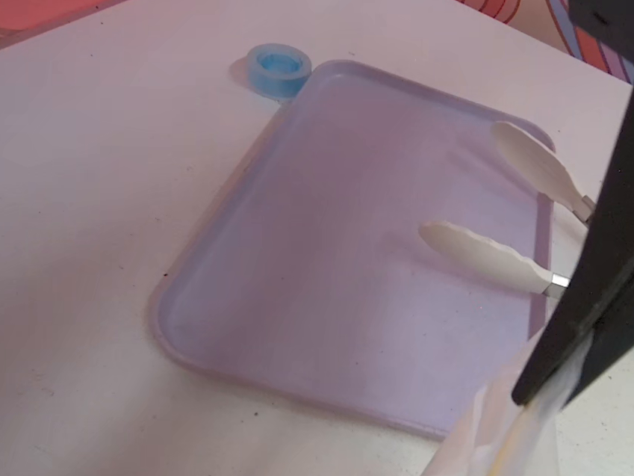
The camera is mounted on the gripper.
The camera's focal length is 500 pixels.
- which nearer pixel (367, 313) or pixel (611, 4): pixel (611, 4)
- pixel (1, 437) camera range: 0.27 metres
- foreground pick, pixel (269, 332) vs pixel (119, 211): pixel (269, 332)
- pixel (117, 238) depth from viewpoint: 0.35 metres
